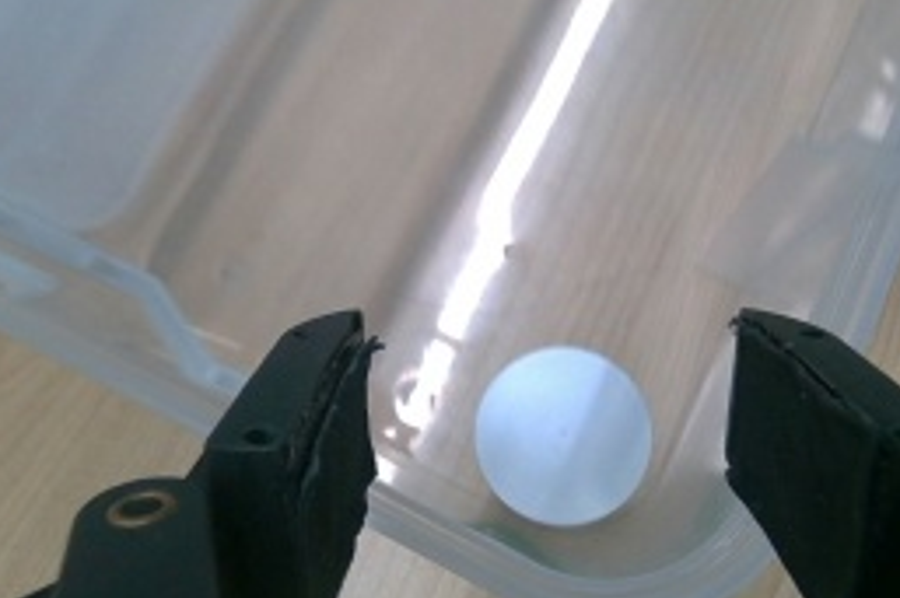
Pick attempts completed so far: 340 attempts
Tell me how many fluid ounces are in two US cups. Two US cups contain 16 US fluid ounces.
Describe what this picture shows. A dark two-jawed gripper is open above a clear plastic container with a pale round object in it, on a light wood-look surface.
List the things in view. Two dark gripper jaws, a clear plastic container, a pale round object and a light wood-look surface.
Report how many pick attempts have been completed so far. 340 attempts
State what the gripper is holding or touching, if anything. The gripper's jaws are open and it doesn't appear to be holding anything.
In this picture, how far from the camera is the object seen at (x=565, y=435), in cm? In camera coordinates, the object seen at (x=565, y=435) has a depth of 22.3 centimeters.
